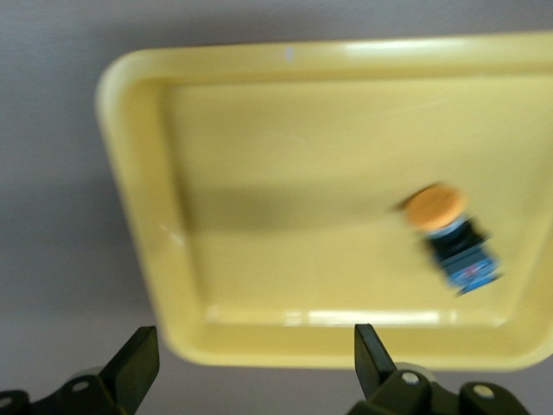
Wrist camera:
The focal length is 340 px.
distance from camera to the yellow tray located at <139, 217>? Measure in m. Estimated at 0.235 metres.
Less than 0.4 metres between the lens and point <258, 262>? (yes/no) yes
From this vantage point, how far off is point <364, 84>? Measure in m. I'd estimate 0.207 metres.
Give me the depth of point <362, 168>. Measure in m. About 0.235 metres.
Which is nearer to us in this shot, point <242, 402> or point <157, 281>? Point <157, 281>, it seems.
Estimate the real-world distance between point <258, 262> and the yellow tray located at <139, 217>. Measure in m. Best guess: 0.101 metres.
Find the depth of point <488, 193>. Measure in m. It's about 0.239 metres away.
